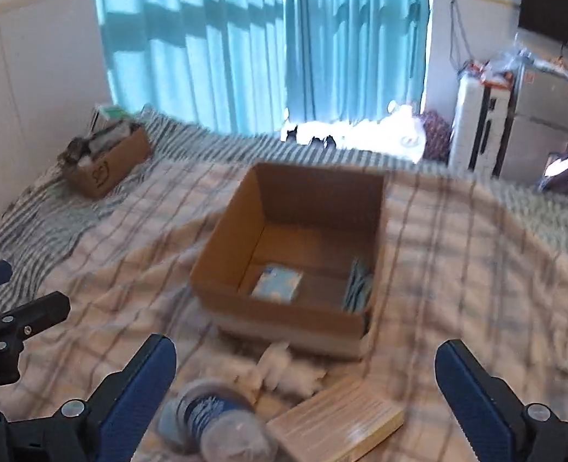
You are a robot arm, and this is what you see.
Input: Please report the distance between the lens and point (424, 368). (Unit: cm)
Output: 31.9 centimetres
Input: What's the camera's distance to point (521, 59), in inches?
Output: 52.9 inches
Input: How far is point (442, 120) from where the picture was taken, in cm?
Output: 183.8 centimetres
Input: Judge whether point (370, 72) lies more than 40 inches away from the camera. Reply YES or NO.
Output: YES
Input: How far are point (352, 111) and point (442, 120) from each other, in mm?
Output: 717 millimetres
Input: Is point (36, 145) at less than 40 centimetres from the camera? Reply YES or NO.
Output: NO
